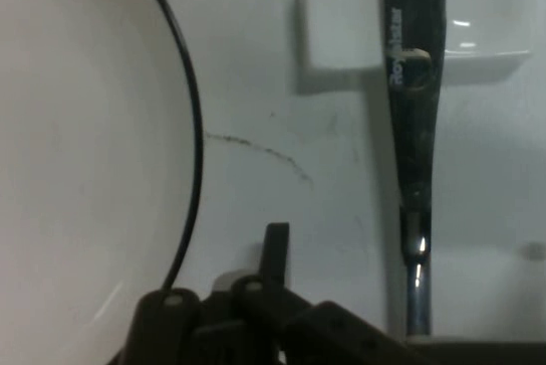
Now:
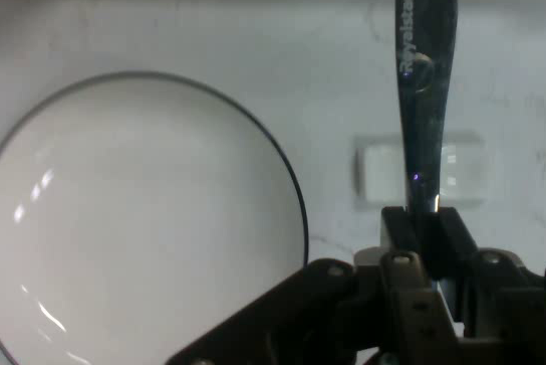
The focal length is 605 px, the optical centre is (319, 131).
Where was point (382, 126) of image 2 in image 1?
out of view
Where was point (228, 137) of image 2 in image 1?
out of view
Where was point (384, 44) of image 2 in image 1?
out of view
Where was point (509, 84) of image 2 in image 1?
out of view
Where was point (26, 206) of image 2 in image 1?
out of view
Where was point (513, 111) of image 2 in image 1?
out of view
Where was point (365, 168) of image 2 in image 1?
[310, 10]
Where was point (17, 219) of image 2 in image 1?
out of view
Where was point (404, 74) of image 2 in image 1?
moved
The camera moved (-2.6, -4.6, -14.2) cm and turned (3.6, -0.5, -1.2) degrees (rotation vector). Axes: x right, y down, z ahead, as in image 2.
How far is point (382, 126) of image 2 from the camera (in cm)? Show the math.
Match in image 1: out of view, so can't triangulate
Depth by eye ~ 34.5 cm
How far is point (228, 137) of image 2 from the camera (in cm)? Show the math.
Match in image 1: out of view, so can't triangulate
Depth by eye ~ 34.2 cm
